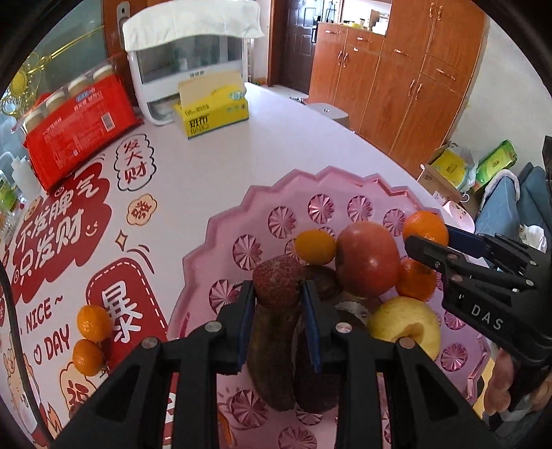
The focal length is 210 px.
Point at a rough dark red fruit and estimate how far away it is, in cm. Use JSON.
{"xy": [276, 278], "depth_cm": 10.5}
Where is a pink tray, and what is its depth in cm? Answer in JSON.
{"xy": [259, 229], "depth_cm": 18.0}
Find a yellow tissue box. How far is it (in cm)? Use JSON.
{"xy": [223, 108], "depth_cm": 33.6}
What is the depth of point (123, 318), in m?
0.17
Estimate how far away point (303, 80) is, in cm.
229.0
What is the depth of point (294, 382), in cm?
11.6
